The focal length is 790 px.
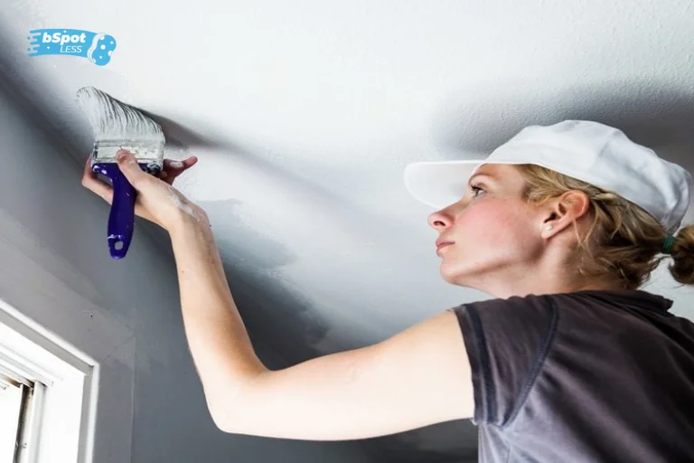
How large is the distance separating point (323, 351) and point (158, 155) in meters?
0.94

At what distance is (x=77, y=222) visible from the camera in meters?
1.29

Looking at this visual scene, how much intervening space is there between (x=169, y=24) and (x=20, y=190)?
34 cm

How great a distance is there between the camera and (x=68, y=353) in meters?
1.19

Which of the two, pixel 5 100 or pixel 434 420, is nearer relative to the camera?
pixel 434 420

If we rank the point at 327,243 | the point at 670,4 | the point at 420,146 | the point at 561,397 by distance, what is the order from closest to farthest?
the point at 561,397, the point at 670,4, the point at 420,146, the point at 327,243

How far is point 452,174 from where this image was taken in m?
1.28

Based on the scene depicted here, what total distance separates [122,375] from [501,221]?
674mm

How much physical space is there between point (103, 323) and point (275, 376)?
1.60 ft

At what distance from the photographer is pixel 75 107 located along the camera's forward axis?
1.21 metres

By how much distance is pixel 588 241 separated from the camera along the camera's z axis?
3.50 ft

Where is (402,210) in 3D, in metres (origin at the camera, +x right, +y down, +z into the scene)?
(0.10, -0.04, 1.45)

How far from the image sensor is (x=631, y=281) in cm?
108

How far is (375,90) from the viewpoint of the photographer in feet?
3.87

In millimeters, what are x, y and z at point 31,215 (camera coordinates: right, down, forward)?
(-469, -23, 1169)

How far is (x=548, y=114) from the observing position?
1.23 m

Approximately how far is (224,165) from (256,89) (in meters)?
0.20

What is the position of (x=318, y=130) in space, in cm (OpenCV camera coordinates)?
(-5, -16, 125)

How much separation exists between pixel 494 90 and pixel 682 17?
27 cm

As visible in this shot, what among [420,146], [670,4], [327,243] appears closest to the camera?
[670,4]

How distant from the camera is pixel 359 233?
1.51 m

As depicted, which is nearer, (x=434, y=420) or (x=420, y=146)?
(x=434, y=420)

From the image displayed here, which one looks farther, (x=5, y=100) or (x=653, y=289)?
(x=653, y=289)
